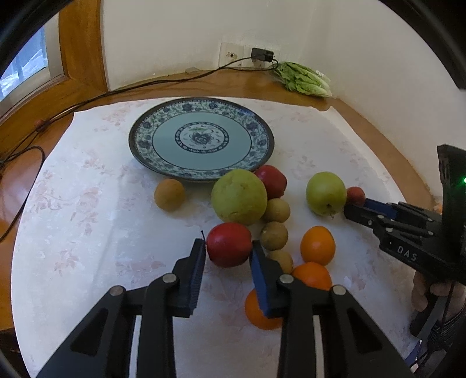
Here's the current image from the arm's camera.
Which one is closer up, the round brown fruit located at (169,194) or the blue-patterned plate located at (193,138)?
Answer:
The round brown fruit.
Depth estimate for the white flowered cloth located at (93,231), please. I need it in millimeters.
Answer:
126 millimeters.
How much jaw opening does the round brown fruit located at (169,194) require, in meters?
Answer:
0.026 meters.
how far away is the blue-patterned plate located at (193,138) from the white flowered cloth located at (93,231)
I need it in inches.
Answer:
6.0 inches.
